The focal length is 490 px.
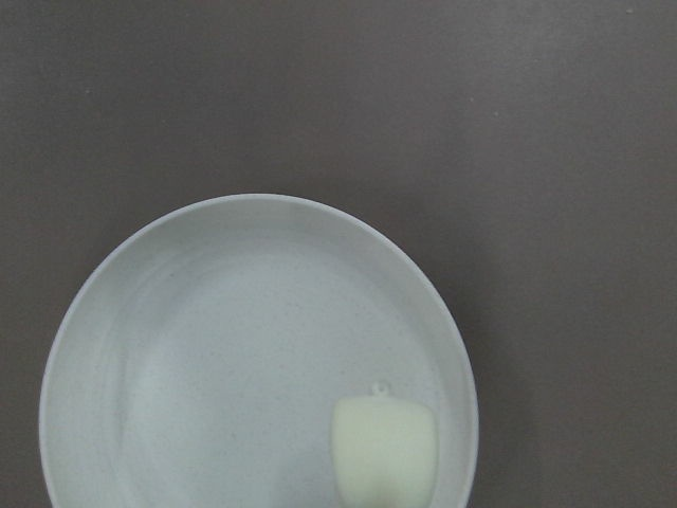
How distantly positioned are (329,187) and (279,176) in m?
0.027

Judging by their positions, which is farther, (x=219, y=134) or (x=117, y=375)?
(x=219, y=134)

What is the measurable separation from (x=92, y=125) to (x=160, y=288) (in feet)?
0.339

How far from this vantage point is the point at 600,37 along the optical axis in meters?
0.250

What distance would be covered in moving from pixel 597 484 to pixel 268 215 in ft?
0.647

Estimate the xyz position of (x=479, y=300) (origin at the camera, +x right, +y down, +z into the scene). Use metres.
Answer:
(0.068, 0.023, 0.239)

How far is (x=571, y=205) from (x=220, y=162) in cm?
18.0

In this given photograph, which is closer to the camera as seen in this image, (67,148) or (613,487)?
(613,487)

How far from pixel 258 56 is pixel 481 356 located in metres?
0.195

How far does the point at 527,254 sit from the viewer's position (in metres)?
0.240

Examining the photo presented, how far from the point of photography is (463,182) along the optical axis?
247 millimetres

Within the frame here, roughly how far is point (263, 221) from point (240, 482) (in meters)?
0.126

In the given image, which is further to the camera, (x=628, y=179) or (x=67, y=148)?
(x=67, y=148)

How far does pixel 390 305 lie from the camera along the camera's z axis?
235 mm

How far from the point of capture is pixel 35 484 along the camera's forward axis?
0.812 ft

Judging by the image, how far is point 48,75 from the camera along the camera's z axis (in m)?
0.276

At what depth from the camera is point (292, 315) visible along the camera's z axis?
9.52 inches

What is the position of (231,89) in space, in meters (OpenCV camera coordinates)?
(-0.059, -0.088, 0.264)

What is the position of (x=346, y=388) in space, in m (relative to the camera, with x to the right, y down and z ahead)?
(0.003, 0.066, 0.235)

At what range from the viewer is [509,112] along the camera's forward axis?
24.9 centimetres

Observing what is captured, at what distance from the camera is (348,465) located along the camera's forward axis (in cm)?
15.1
